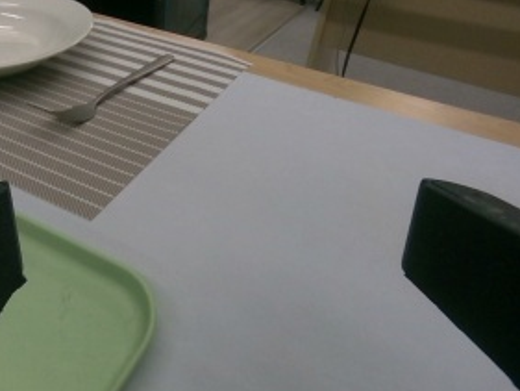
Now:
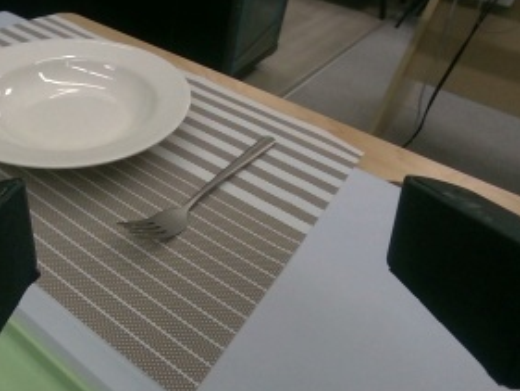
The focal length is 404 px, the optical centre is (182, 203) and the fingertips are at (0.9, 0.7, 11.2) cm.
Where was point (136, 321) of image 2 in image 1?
[48, 176]
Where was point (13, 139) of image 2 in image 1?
out of view
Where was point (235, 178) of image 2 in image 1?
[138, 83]
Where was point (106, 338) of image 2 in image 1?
[23, 187]
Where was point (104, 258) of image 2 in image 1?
[20, 140]
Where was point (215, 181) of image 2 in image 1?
[117, 85]
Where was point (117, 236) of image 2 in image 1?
[31, 126]
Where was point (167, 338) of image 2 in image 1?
[76, 183]
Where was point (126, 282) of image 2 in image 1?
[40, 153]
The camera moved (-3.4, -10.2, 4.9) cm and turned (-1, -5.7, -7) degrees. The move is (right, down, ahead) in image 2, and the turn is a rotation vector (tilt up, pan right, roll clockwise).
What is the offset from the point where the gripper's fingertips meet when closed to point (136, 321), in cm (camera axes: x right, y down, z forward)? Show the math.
Same point in image 1: (48, 176)
Lens distortion: small
With the camera's turn undone = (48, 176) rotated by (1, 5.7, 7) degrees = (96, 156)
Parallax in y = 156 − 321 = -165 px
Pixels from centre = 156 − 203 = -47 px
Depth = (focal length × move down − pixels from centre × move ahead) / parallax = (404 × (-10.2) − (-47) × 4.9) / (-165) = (-4120.8 − (-230.3)) / (-165) = -3890.5 / (-165) = 23.6 cm
Right of the camera = (x − centre x) × depth / focal length = (136 − 182) × 23.6 / 404 = -2.7 cm
Down from the camera = (y − centre y) × depth / focal length = (321 − 203) × 23.6 / 404 = 6.9 cm
Offset = (right, down, depth) − fingertips = (-2.7, 6.9, 23.6) − (0.9, 0.7, 11.2) = (-3.6, 6.2, 12.4) cm
Between the fingers? no
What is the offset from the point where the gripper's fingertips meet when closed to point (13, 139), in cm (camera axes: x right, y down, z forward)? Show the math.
Same point in image 1: out of view, so can't triangulate
Estimated depth ≈ 32.8 cm
Right of the camera = (x − centre x) × depth / focal length = (13 − 182) × 32.8 / 404 = -13.7 cm
Down from the camera = (y − centre y) × depth / focal length = (139 − 203) × 32.8 / 404 = -5.2 cm
Offset = (right, down, depth) − fingertips = (-13.7, -5.2, 32.8) − (0.9, 0.7, 11.2) = (-14.6, -5.9, 21.6) cm
Between the fingers? no
